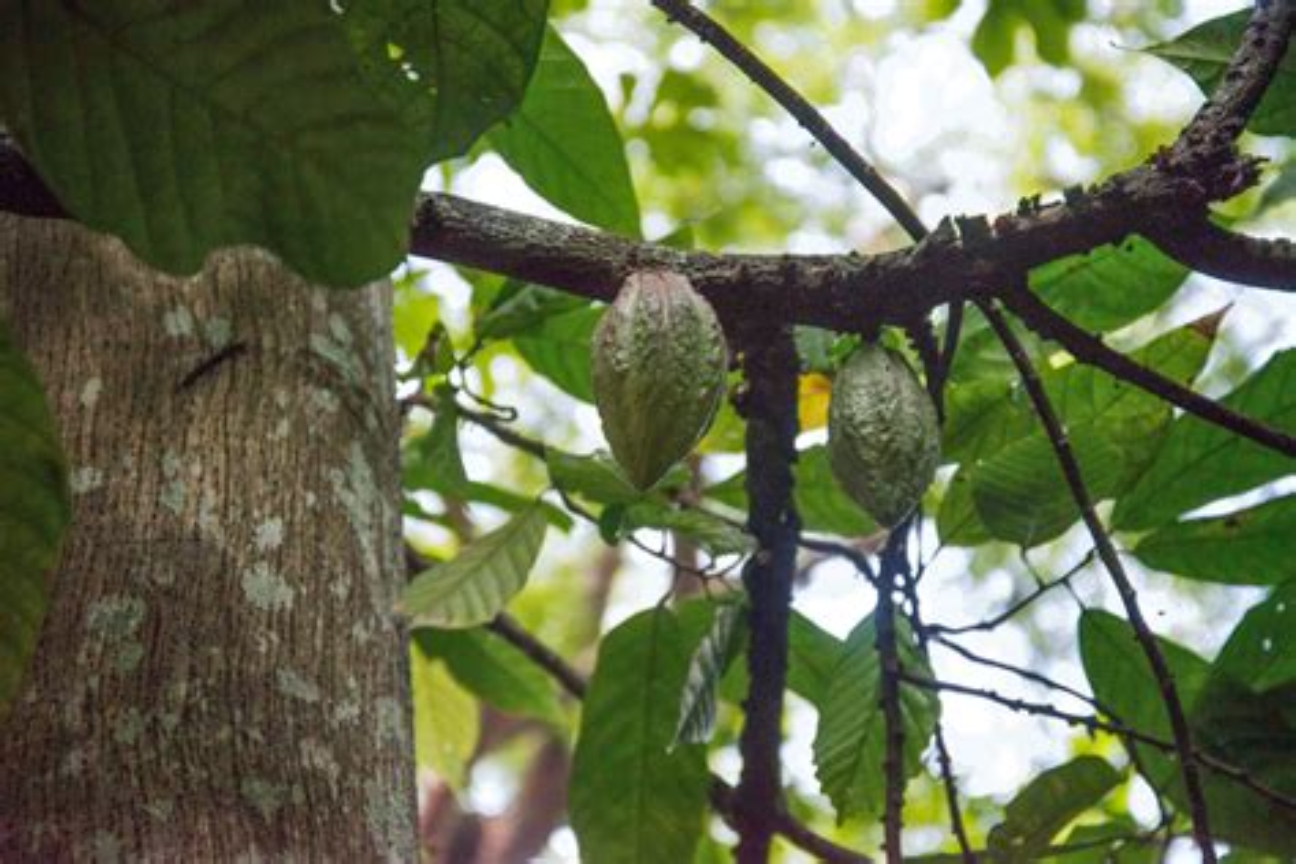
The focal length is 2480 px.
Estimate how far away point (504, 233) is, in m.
1.62
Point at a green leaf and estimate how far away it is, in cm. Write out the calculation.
Location: (868, 723)
Edges: (846, 818), (898, 622)
Span in pixels = sqrt((898 - 846)^2 + (818 - 622)^2) = 203 px
Real span ≈ 16.0 cm
Distance = focal length * real span / span in pixels = 2480 * 16.0 / 203 = 195.5 cm
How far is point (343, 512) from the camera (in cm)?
168.7
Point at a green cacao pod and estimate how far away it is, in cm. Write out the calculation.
Location: (657, 373)
Edges: (646, 488), (665, 272)
Span in pixels = sqrt((665 - 646)^2 + (488 - 272)^2) = 217 px
Real span ≈ 13.6 cm
Distance = focal length * real span / span in pixels = 2480 * 13.6 / 217 = 155.4 cm
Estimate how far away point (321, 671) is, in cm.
157.8
